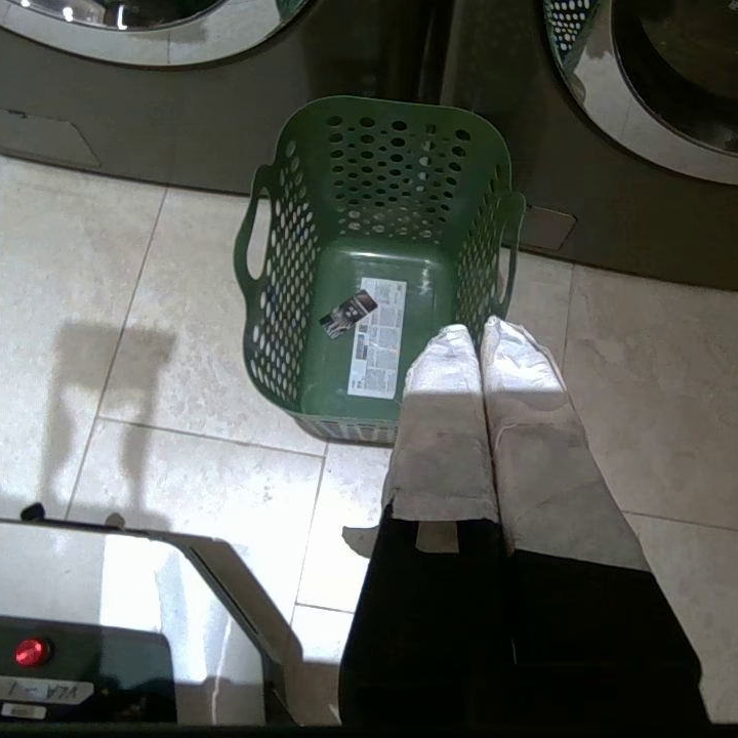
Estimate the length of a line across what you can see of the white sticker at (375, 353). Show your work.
Actual span: about 19.5 cm
Edges: (371, 397), (383, 279)
Span in pixels = sqrt((383 - 371)^2 + (397 - 279)^2) = 119 px
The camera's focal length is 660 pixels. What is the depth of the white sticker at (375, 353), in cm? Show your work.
Distance from the camera = focal length * actual span / span in pixels = 660 * 19.5 / 119 = 108.2 cm
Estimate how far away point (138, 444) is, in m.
0.966
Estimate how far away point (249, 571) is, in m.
0.929
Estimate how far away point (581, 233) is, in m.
1.004
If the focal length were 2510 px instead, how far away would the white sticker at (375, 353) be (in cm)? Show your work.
Distance from the camera = focal length * actual span / span in pixels = 2510 * 19.5 / 119 = 411.3 cm
